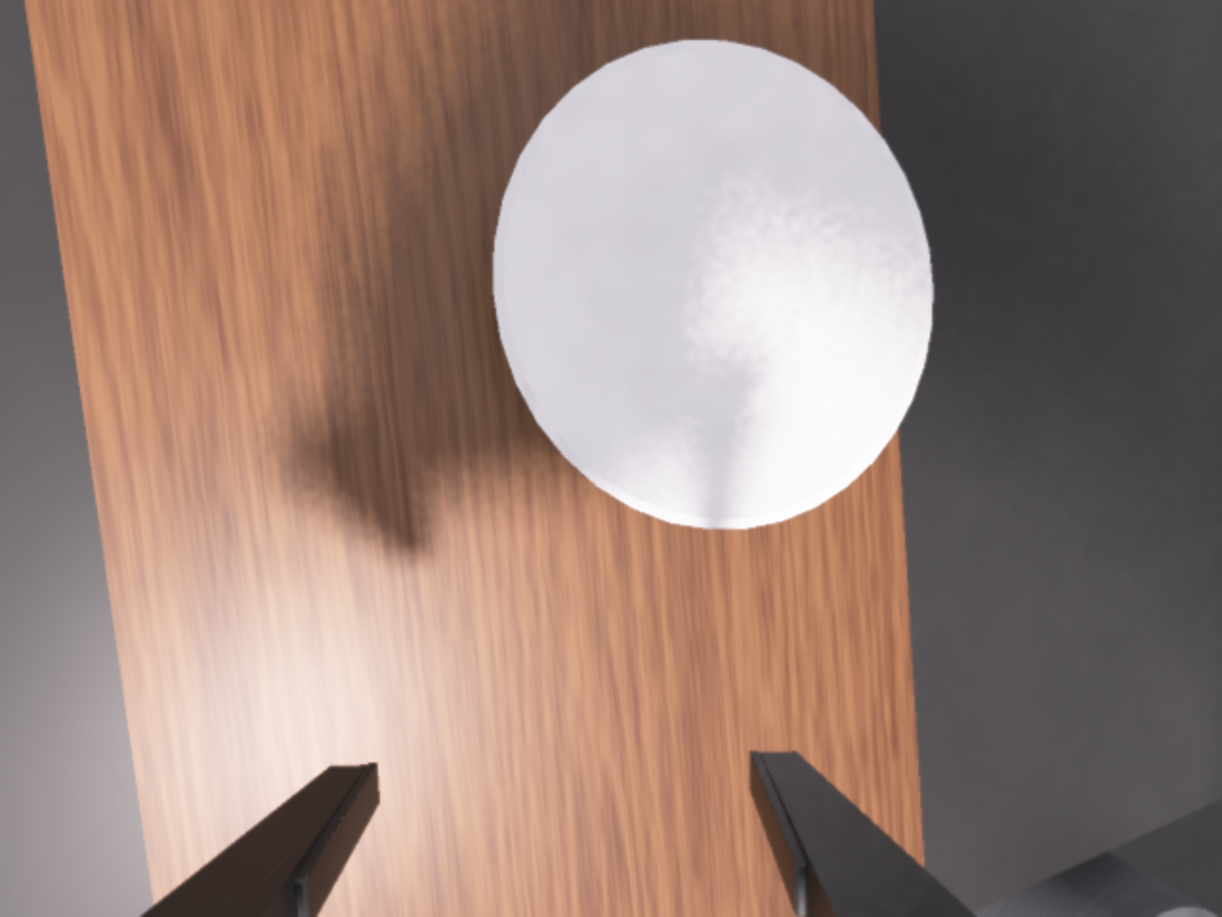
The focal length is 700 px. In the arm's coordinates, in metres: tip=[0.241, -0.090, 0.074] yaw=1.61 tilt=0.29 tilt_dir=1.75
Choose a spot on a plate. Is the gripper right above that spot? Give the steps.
Plate: at (713, 283)
Where the gripper would land: (501, 643)
Gap right in the picture ≈ 0.073 m
Gap up in the picture ≈ 0.113 m
Picture right, in the arm's axes = (cos(yaw), sin(yaw)) = (cos(1.61), sin(1.61)) = (-0.039, 0.999)
Picture up, in the arm's axes = (-sin(yaw), cos(yaw)) = (-0.999, -0.039)
Move = gap right × picture right + gap up × picture up = 0.073 × (-0.039, 0.999) + 0.113 × (-0.999, -0.039) = (-0.116, 0.069) m
Goal = tip + move = (0.241, -0.090) + (-0.116, 0.069) = (0.125, -0.021) m
Length of the move = √((-0.116)² + 0.069²) = 0.135 m
Lined up (within 0.02 m)? 0.135 ≥ 0.02, so no
